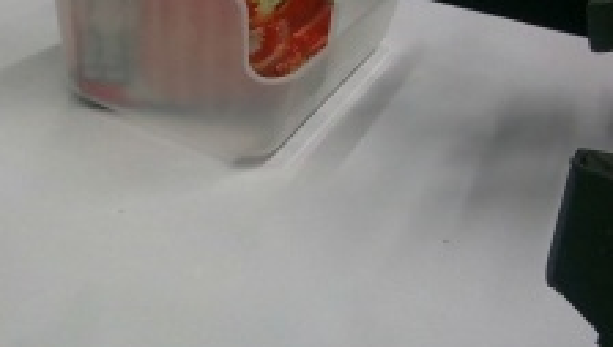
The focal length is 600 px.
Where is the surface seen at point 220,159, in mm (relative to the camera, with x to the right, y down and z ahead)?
(-44, -7, 297)

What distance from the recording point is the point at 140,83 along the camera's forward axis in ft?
0.946

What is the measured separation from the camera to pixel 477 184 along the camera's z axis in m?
0.316

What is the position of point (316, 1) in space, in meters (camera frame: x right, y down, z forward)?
(0.004, -0.087, 0.302)

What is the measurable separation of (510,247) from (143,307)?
0.163 meters

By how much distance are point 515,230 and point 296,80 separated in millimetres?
121

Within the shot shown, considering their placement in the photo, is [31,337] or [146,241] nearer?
[31,337]

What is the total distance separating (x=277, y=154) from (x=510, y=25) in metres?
0.302

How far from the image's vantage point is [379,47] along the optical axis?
1.450ft

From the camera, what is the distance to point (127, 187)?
26.8 cm

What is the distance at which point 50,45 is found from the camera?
0.372 metres

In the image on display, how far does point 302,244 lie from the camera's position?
0.257 meters

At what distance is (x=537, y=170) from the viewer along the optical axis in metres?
0.337

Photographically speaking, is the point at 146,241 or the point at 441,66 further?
the point at 441,66

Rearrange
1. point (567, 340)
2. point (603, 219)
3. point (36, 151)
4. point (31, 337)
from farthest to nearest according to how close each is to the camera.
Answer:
point (36, 151) > point (567, 340) > point (31, 337) > point (603, 219)

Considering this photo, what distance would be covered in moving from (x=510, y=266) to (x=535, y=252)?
0.018 metres

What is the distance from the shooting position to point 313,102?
33.2 centimetres

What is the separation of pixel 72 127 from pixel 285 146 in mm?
114

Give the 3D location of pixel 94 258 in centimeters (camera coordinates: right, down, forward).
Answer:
(-8.5, 3.4, 22.9)

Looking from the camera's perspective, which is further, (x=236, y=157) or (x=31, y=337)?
(x=236, y=157)

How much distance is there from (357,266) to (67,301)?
11.6cm

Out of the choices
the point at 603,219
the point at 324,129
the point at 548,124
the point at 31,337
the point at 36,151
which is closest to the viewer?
the point at 603,219

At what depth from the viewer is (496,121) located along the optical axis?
37.5cm
